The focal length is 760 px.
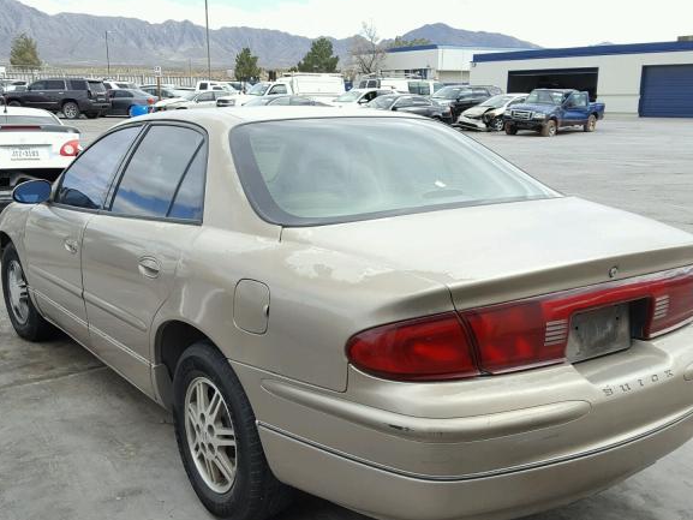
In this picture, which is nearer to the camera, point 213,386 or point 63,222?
point 213,386

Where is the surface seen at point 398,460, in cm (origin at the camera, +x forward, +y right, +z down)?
(217, 15, 58)

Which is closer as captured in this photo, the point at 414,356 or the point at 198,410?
the point at 414,356

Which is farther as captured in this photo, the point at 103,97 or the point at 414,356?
the point at 103,97

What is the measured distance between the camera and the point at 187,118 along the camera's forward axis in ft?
11.4

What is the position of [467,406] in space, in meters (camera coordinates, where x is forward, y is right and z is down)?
(2.15, 0.34, 0.42)

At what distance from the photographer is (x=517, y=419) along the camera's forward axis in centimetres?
215

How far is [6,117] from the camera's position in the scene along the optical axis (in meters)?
9.34

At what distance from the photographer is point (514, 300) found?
7.46 ft

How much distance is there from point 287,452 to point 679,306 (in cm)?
149

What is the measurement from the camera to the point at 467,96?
3280 centimetres

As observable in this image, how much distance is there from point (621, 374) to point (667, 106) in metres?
49.5

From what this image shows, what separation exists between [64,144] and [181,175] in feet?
21.1

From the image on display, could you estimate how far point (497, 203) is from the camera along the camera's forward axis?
311 centimetres

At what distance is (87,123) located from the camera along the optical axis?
32348mm

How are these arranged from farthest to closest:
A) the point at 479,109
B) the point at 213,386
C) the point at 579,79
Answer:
the point at 579,79, the point at 479,109, the point at 213,386

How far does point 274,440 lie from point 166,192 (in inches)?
53.7

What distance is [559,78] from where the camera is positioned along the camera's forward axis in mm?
54551

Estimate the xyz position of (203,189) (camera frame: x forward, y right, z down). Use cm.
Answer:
(311, -58, -29)

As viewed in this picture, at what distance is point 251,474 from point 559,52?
54422 millimetres

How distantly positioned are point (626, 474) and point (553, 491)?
1.22 feet

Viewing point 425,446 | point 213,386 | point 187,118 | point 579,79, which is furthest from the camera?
point 579,79

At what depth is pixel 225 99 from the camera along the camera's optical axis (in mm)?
31763
